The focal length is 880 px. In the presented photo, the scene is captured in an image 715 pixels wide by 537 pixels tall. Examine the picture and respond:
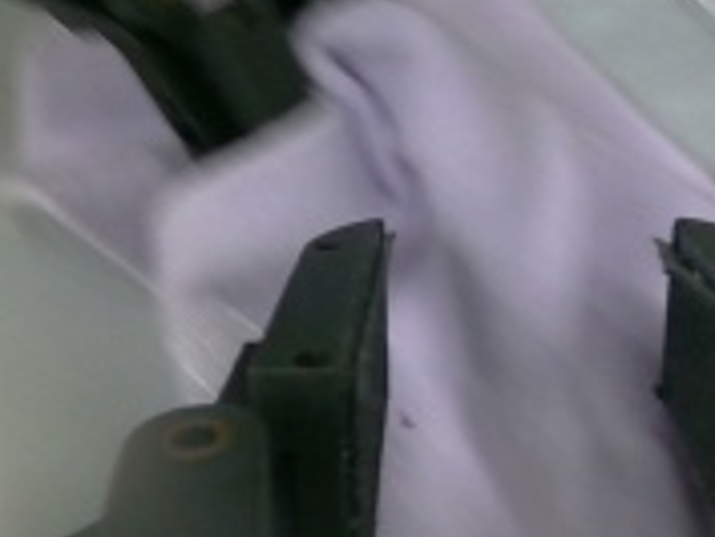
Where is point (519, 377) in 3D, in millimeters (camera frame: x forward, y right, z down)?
(97, 18, 12)

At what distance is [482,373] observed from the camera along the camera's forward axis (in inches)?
3.86

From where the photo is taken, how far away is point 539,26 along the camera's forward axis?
151 mm

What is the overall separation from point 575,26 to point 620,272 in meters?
0.069

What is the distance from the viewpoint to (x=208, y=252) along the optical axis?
101 millimetres

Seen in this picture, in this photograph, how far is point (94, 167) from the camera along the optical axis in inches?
5.50

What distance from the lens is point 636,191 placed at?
0.113 meters

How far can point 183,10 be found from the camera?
0.304 feet

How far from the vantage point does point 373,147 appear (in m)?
0.102

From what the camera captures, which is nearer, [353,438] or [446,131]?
[353,438]

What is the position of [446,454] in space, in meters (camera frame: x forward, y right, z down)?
(0.098, 0.010, 0.021)

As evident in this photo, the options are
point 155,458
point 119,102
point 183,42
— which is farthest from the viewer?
point 119,102

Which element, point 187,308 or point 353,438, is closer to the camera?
point 353,438

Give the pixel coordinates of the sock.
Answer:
(506,280)

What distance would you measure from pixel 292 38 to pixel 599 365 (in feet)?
0.166

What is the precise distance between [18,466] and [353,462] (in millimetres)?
100

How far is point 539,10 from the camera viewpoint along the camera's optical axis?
155 millimetres
